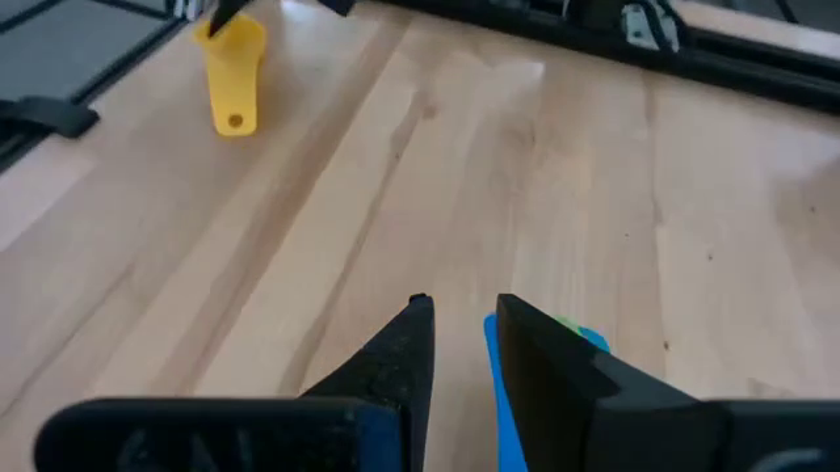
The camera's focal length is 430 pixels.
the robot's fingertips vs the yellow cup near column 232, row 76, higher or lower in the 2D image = Lower.
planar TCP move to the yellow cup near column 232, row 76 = 15cm left, 6cm up.
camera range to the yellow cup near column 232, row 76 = 31cm.
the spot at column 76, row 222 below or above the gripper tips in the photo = Above.
